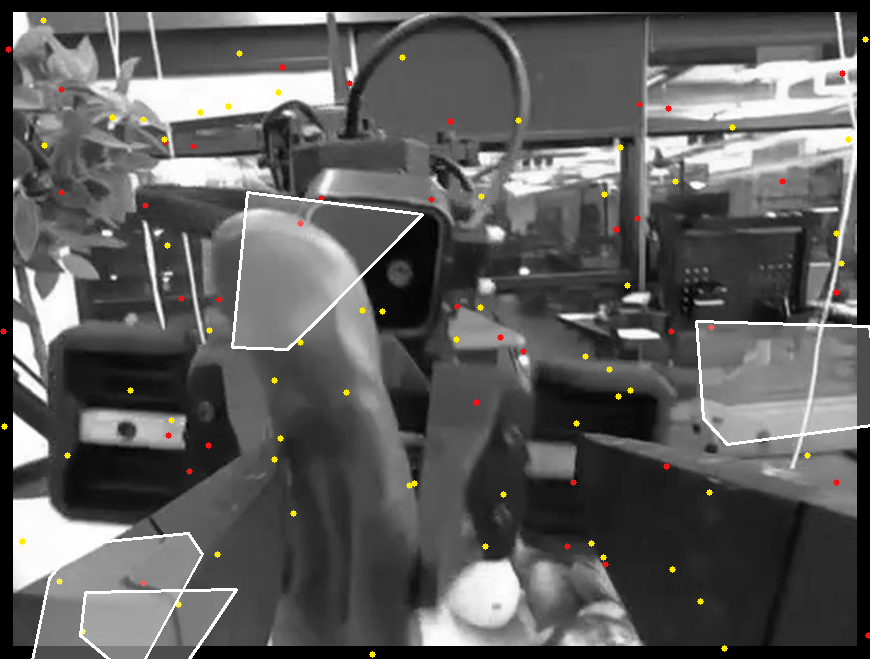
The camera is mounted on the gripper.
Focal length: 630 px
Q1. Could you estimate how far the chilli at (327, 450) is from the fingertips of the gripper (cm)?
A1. 2.0 centimetres

